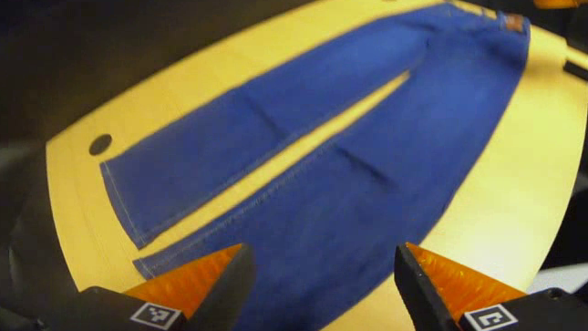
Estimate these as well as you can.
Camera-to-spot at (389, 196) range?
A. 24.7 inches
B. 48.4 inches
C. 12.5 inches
C. 12.5 inches
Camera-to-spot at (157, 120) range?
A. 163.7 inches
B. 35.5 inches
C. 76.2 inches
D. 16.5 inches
D. 16.5 inches
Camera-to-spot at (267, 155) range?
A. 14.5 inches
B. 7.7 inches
A. 14.5 inches
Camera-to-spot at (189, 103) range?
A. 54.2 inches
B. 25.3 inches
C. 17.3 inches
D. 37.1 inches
C. 17.3 inches
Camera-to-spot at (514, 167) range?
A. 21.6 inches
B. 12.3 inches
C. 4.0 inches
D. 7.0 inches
B. 12.3 inches
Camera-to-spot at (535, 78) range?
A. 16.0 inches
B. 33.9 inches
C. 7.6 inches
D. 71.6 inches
A. 16.0 inches
